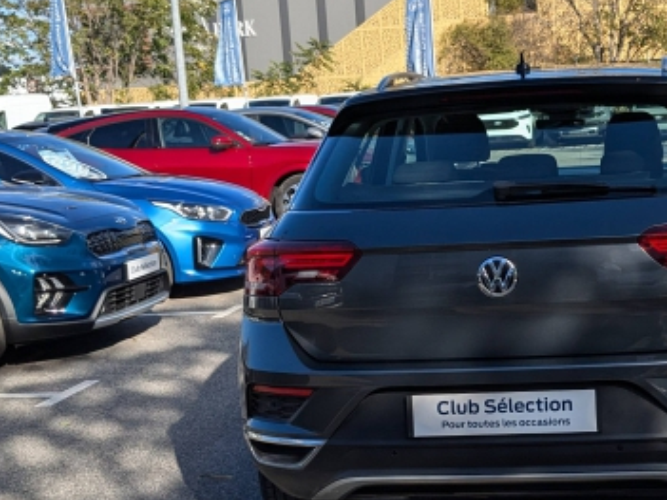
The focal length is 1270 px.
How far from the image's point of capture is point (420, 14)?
35.6 metres

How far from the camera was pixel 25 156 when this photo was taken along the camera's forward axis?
11180 millimetres

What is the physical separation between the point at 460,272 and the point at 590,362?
1.51 ft

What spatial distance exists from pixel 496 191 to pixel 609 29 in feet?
158

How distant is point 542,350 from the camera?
3684 mm

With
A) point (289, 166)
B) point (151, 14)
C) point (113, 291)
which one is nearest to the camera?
point (113, 291)

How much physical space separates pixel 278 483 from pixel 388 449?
449 mm

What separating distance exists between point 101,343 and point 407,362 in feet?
18.5

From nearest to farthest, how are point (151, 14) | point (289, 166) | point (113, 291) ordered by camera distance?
point (113, 291), point (289, 166), point (151, 14)

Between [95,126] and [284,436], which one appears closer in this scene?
[284,436]

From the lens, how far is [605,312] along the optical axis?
3632mm

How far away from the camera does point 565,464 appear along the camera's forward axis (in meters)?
3.69

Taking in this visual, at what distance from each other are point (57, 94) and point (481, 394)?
43848 mm

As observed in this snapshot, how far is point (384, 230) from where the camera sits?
3.86m

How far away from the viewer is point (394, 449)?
3.84 meters

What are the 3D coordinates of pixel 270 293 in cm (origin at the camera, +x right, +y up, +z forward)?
(-19, -14, 399)

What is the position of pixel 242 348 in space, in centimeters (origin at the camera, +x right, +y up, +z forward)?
(-29, -32, 418)

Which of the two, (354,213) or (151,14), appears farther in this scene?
(151,14)

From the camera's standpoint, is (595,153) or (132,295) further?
(132,295)

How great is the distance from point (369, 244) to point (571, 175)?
662 millimetres

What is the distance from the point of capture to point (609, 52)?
50.3 metres

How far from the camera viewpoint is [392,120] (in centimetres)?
430

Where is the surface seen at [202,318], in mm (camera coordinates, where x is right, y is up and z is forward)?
(-987, -526, 9915)
